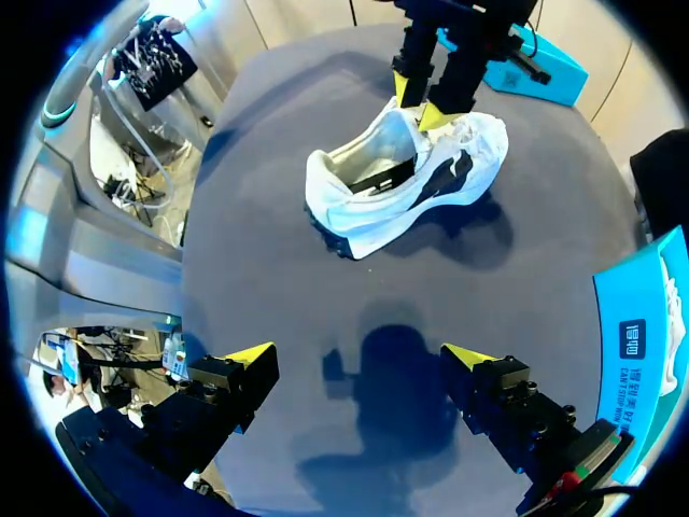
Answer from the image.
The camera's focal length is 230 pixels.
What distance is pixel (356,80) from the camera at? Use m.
0.354 m, roughly.
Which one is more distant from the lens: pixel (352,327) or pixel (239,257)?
That's pixel (239,257).
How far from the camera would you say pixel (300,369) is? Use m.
It's 0.237 m away.
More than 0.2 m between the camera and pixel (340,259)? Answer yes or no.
yes
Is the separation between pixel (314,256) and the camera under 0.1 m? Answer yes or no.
no
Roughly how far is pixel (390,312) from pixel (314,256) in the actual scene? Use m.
My estimate is 0.110 m.
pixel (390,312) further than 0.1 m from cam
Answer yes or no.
yes
